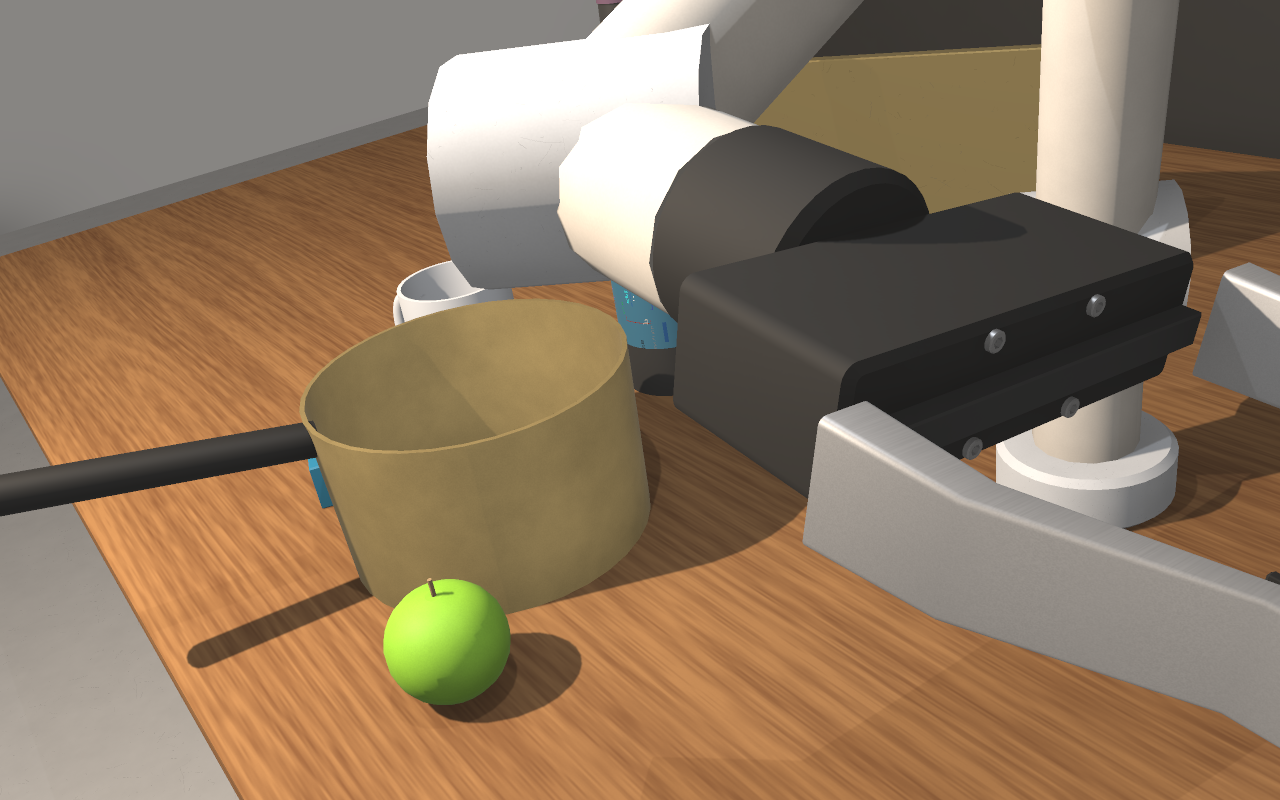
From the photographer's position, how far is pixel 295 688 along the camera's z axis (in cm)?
62.9

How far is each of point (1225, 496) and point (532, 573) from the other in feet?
1.308

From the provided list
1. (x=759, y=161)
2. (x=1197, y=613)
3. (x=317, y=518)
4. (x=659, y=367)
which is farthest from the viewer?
(x=659, y=367)

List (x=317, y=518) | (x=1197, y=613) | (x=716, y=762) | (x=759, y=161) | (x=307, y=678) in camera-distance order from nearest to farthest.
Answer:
1. (x=1197, y=613)
2. (x=759, y=161)
3. (x=716, y=762)
4. (x=307, y=678)
5. (x=317, y=518)

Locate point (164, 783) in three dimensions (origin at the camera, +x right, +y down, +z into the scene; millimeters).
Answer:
(-667, 538, 1599)

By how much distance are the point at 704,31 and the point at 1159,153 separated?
1.046ft

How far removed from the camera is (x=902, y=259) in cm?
25.7

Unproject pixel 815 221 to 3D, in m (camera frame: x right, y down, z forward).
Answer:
(0.041, -0.041, 0.264)

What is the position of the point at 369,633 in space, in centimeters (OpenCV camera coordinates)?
(-15.7, 13.6, 66.2)

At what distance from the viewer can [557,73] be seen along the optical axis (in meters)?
0.336

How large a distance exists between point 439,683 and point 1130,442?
1.311ft

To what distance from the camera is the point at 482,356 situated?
0.793m

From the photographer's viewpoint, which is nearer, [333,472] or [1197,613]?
[1197,613]

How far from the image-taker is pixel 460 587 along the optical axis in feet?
1.931

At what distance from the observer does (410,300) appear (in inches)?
32.07

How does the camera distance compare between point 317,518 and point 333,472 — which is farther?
point 317,518

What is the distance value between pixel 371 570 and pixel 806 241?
0.475 metres

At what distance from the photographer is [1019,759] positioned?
50.9 cm

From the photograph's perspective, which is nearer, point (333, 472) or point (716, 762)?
point (716, 762)

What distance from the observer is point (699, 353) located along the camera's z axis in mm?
245

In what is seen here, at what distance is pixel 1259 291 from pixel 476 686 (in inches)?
16.65

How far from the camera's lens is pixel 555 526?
0.643 meters

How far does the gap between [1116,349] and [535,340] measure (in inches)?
22.08
